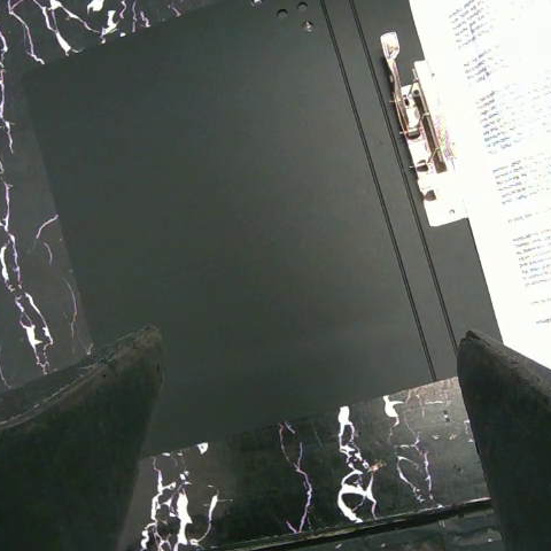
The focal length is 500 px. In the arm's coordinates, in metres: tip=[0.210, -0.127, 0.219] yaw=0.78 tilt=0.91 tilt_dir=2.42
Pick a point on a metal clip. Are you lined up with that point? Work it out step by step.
Metal clip: pixel (416, 96)
Spot straight below the gripper: (337, 313)
Error right in the picture ≈ 0.055 m
Error up in the picture ≈ 0.149 m
Picture right, in the arm's axes = (cos(yaw), sin(yaw)) = (cos(0.78), sin(0.78)) = (0.711, 0.703)
Picture up, in the arm's axes = (-sin(yaw), cos(yaw)) = (-0.703, 0.711)
Move = error right * picture right + error up * picture up = 0.055 * (0.711, 0.703) + 0.149 * (-0.703, 0.711) = (-0.066, 0.145) m
Target = tip + move = (0.210, -0.127) + (-0.066, 0.145) = (0.144, 0.018) m
Length of the move = sqrt((-0.066)^2 + 0.145^2) = 0.159 m
Lined up (within 0.02 m)? 0.159 >= 0.02, so no
